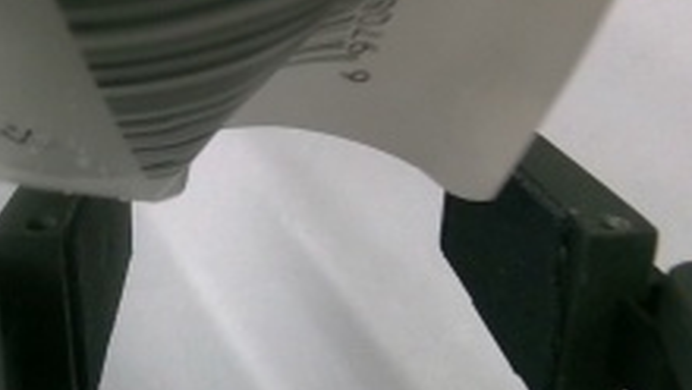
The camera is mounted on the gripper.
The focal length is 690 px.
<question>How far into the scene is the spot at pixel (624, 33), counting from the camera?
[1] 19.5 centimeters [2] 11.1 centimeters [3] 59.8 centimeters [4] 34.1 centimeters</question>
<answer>[1] 19.5 centimeters</answer>
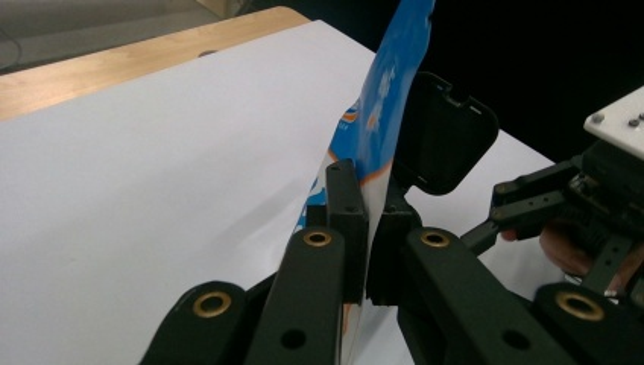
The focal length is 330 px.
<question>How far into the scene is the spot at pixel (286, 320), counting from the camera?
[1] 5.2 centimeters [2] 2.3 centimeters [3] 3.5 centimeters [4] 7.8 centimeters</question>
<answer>[1] 5.2 centimeters</answer>
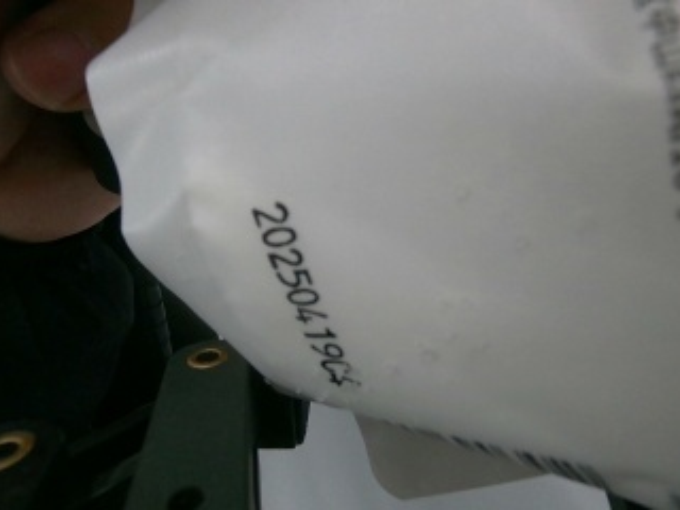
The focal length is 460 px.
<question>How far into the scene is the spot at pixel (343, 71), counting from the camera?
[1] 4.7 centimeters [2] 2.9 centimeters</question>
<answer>[1] 4.7 centimeters</answer>
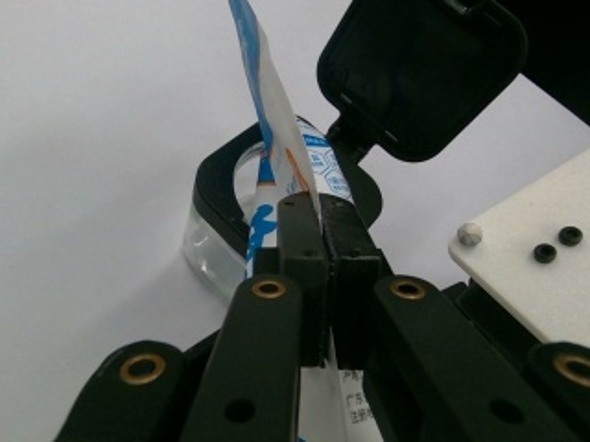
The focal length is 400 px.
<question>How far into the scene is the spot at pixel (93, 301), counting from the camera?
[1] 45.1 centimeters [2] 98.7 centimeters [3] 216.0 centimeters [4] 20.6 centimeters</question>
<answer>[4] 20.6 centimeters</answer>
